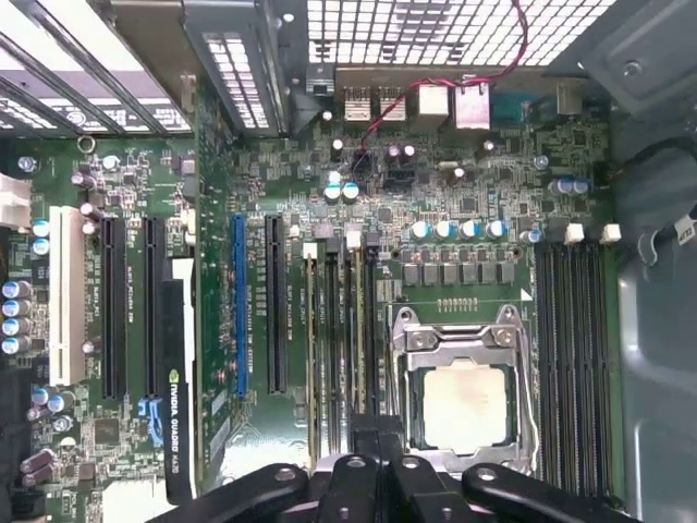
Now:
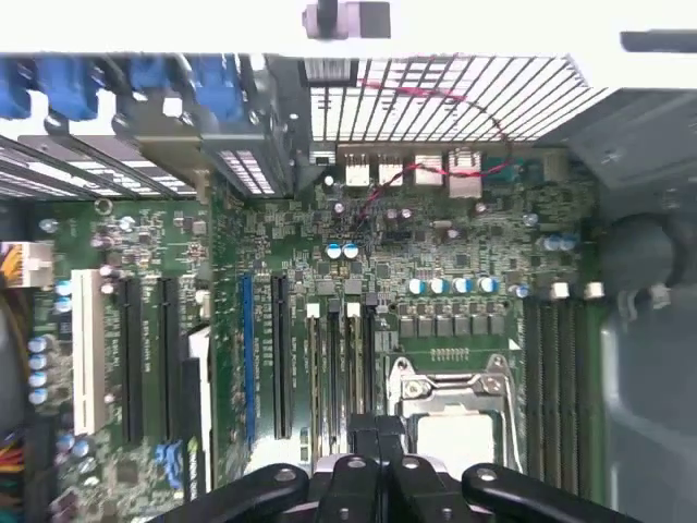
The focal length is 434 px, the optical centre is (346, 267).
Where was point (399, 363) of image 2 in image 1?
[402, 313]
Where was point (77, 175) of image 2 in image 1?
[53, 89]
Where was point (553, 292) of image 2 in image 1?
[568, 234]
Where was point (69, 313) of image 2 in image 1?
[46, 255]
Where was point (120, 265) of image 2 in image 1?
[103, 206]
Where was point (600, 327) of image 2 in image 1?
[618, 275]
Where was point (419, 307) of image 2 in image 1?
[424, 254]
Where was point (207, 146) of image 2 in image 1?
[191, 22]
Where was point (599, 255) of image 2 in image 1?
[615, 199]
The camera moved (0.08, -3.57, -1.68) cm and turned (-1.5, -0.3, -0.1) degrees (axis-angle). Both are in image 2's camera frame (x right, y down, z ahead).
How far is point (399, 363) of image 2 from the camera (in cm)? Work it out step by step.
In image 1: (402, 313)
Lens distortion: small
Without the rotation = (402, 313) rotated by (1.5, 0.3, 0.1) degrees = (404, 302)
Shift in y = 302 − 363 = -61 px
Pixels from centre = 302 − 267 = 35 px
Depth = (focal length × move down − pixels from centre × move ahead) / shift = (434 × (-3.57) − 35 × (-1.68)) / (-61) = (-1549.38 − (-58.8)) / (-61) = -1490.58 / (-61) = 24.4 cm
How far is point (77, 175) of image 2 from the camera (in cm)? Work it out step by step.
In image 1: (53, 89)
Lens distortion: small
Without the rotation = (53, 89) rotated by (1.5, 0.3, 0.1) degrees = (53, 76)
Shift in y = 76 − 175 = -99 px
Pixels from centre = 76 − 267 = -191 px
Depth = (focal length × move down − pixels from centre × move ahead) / shift = (434 × (-3.57) − (-191) × (-1.68)) / (-99) = (-1549.38 − 320.88) / (-99) = -1870.26 / (-99) = 18.9 cm
